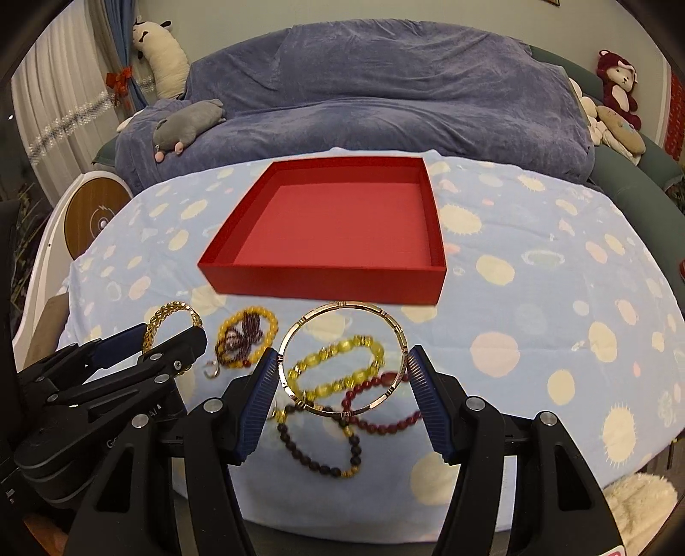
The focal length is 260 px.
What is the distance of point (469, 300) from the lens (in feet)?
0.789

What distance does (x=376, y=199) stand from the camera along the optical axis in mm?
366

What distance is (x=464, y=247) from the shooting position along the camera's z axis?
287 millimetres

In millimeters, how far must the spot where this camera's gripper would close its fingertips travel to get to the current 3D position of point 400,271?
105

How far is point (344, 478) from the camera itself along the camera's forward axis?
15.5 centimetres

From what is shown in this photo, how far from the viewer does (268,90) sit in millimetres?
1090

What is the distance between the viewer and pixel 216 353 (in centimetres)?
23.0

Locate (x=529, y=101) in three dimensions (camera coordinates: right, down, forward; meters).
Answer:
(0.864, -0.869, 0.771)

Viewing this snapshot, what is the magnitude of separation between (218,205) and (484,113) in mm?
1050

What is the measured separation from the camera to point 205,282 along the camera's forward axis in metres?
0.294

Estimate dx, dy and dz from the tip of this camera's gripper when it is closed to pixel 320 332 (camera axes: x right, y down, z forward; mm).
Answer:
(-22, 4, 107)

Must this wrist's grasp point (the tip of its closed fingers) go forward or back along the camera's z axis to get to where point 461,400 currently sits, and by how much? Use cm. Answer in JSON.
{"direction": "back", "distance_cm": 5.0}

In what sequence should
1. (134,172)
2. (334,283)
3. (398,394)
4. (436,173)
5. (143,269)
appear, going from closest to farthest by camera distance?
(398,394) → (334,283) → (143,269) → (436,173) → (134,172)

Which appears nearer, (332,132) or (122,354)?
(122,354)

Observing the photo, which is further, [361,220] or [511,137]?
[511,137]

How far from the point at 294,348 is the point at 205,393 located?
96 millimetres

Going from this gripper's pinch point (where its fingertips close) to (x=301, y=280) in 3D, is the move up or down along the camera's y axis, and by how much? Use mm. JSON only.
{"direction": "up", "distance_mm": 43}

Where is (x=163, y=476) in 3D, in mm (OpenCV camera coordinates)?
(-54, 57, 51)

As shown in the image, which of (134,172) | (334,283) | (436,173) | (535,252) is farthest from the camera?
(134,172)

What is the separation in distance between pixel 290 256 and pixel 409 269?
15.2 cm

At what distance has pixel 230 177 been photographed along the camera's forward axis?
49.3cm

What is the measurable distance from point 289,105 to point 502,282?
4.348ft

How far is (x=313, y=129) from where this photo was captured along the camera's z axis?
0.838 meters

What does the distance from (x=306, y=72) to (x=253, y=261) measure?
49.11 inches

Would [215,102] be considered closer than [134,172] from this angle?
No

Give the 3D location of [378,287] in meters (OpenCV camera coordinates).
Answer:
(0.030, 0.000, 0.230)

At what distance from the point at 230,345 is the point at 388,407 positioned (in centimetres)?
15.5
